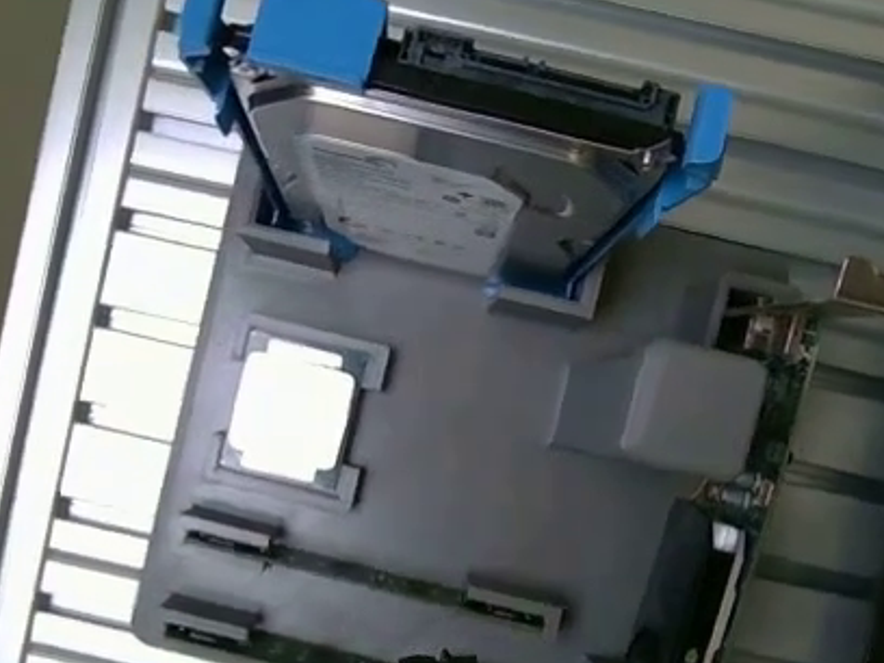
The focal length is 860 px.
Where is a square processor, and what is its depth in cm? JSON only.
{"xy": [289, 404], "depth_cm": 31.9}
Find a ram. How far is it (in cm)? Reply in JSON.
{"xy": [310, 655], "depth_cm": 32.9}
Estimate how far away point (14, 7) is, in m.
1.192
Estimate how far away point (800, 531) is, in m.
0.336
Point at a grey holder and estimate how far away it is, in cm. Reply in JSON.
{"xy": [482, 484], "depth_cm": 33.2}
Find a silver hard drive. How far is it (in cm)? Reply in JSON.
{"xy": [406, 185], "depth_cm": 23.1}
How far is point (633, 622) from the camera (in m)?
0.330
